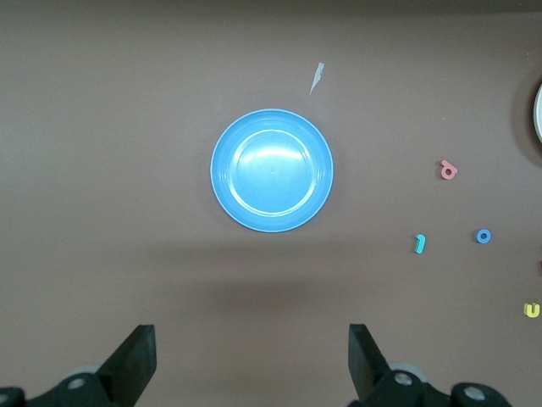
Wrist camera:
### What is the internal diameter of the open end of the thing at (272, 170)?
about 0.183 m

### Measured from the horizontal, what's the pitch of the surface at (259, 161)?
about 2 degrees

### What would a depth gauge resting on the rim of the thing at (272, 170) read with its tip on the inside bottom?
about 0.014 m

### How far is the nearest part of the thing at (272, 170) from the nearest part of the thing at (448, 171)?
about 0.190 m

